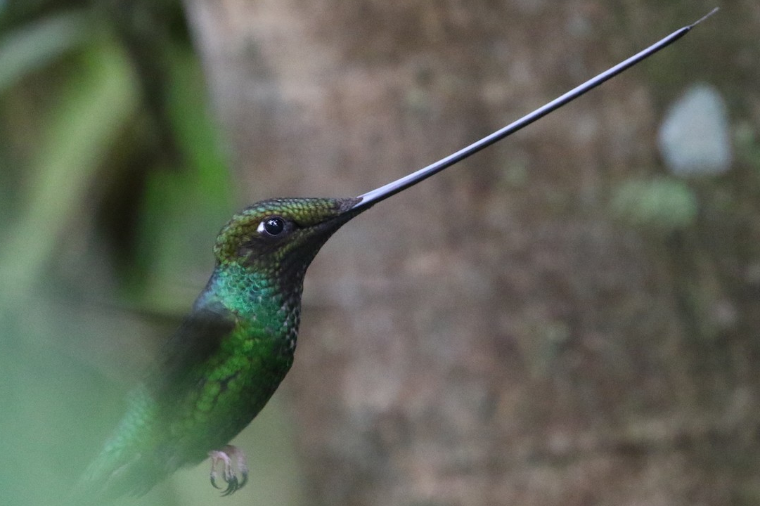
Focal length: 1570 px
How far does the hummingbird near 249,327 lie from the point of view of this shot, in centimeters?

36.3

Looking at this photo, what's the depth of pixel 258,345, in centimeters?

36.0

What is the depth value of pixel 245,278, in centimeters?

37.2

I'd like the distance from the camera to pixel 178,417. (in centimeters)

35.7

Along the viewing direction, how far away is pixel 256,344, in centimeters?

36.1

